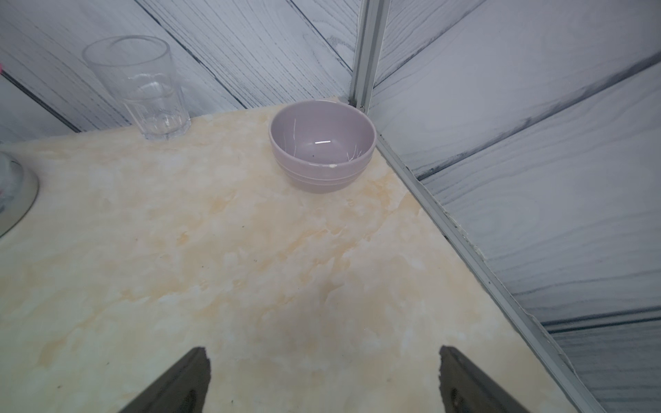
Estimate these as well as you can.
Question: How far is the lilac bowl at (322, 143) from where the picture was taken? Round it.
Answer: about 12 in

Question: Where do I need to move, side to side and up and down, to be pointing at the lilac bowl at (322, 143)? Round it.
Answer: 0 in to the left, 1 in up

